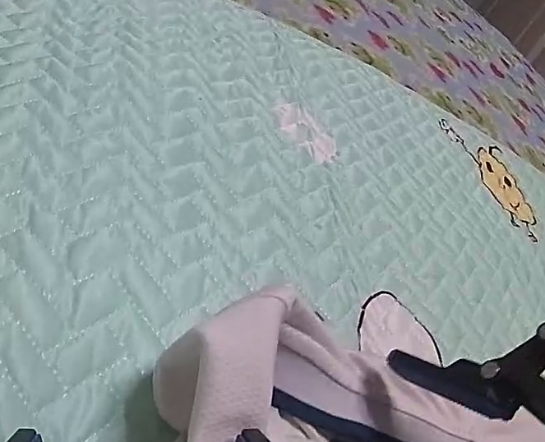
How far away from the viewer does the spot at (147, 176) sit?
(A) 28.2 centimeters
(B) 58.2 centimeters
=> A
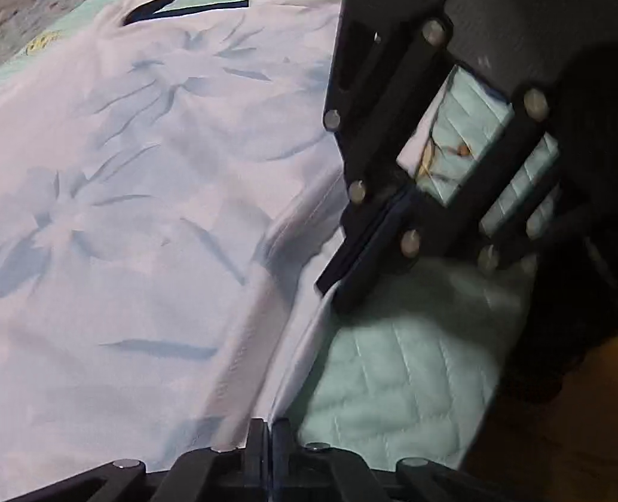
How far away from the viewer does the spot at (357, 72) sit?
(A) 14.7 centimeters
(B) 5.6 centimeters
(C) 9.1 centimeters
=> A
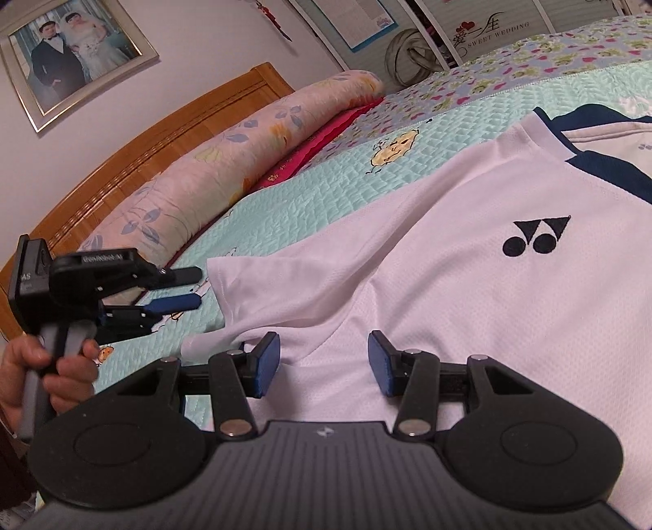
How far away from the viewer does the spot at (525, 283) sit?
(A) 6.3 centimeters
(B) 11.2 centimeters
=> B
